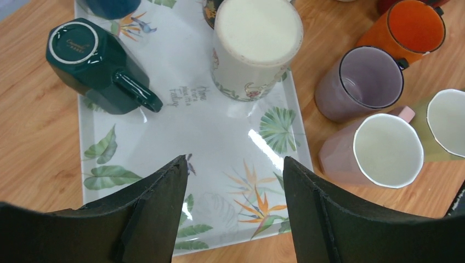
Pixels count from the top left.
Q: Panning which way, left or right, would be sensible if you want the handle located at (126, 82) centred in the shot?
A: left
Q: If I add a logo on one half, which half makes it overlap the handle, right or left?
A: left
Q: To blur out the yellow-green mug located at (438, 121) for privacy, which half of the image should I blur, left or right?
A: right
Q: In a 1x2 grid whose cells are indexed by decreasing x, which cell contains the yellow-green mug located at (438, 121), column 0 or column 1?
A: column 0
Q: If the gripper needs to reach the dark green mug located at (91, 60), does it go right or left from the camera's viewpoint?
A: left
